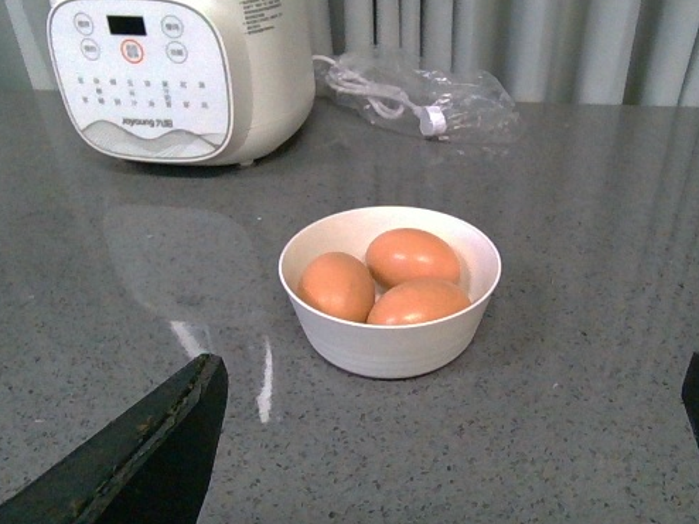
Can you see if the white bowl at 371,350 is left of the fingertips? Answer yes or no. yes
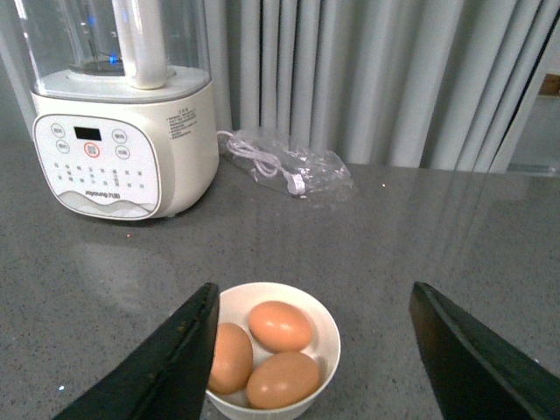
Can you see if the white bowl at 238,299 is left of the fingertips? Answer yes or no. yes
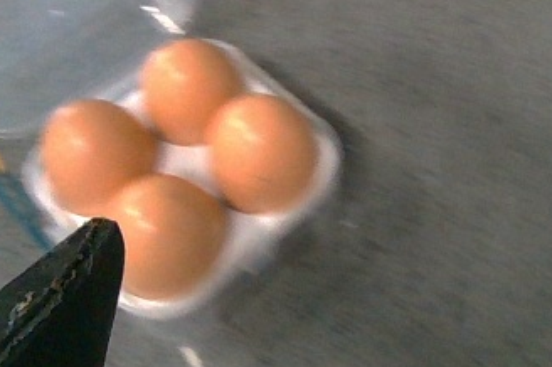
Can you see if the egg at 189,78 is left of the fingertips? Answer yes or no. yes
